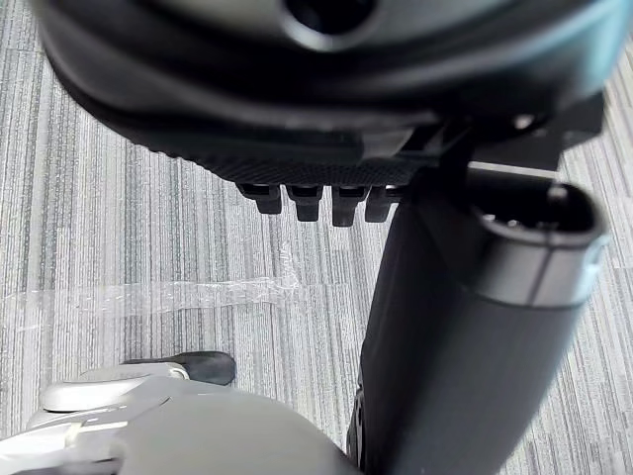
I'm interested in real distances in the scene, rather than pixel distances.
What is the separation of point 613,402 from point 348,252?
0.927 m

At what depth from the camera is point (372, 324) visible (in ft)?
0.204

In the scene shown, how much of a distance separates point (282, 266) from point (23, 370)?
1.438 feet

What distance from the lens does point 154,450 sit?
0.065 meters

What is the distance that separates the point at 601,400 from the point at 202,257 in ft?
3.722

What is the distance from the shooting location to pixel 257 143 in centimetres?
4.9

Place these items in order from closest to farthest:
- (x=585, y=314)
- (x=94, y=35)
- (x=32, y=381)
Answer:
(x=94, y=35)
(x=32, y=381)
(x=585, y=314)

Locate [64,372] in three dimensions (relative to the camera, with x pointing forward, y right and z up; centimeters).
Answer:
(46.5, -42.3, -19.2)

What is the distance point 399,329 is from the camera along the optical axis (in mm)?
51

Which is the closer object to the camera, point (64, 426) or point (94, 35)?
point (94, 35)

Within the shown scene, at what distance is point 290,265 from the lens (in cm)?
59.7

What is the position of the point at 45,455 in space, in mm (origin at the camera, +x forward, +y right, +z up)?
(99, -99, -71)

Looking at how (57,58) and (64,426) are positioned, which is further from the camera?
(64,426)

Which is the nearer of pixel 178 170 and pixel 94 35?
pixel 94 35

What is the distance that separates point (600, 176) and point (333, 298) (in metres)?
1.130

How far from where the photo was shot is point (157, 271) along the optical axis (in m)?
0.523

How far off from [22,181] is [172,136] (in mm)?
674

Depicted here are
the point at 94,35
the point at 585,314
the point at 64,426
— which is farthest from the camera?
the point at 585,314

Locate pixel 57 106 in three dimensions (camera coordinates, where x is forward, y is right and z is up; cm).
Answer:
(53.2, -49.9, 26.9)

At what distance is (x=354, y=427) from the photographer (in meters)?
0.073

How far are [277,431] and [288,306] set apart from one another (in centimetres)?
51.7

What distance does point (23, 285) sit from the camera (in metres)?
0.467

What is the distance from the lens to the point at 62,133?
52.5 cm
